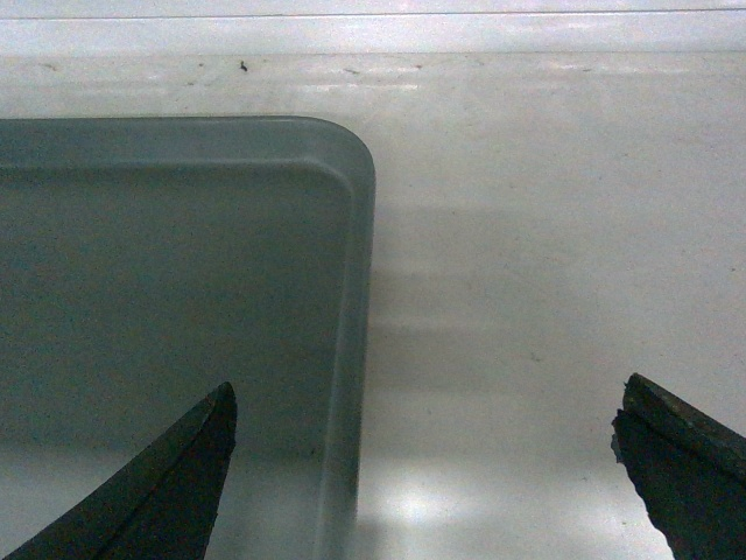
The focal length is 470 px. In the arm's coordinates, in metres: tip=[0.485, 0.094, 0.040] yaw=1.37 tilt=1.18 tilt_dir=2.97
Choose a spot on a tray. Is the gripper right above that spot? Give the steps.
Tray: at (184, 256)
Where the gripper would land: (422, 442)
Error right in the image ≈ -0.081 m
Error up in the image ≈ 0.064 m
Image right, in the arm's axes = (cos(yaw), sin(yaw)) = (cos(1.37), sin(1.37)) = (0.199, 0.980)
Image up, in the arm's axes = (-sin(yaw), cos(yaw)) = (-0.980, 0.199)
Move = error right · image right + error up · image up = -0.081 · (0.199, 0.980) + 0.064 · (-0.980, 0.199) = (-0.079, -0.067) m
New position = tip + move = (0.485, 0.094) + (-0.079, -0.067) = (0.406, 0.027) m
Distance to move = √((-0.079)² + (-0.067)²) = 0.104 m
Lined up (within 0.02 m)? 0.104 ≥ 0.02, so no
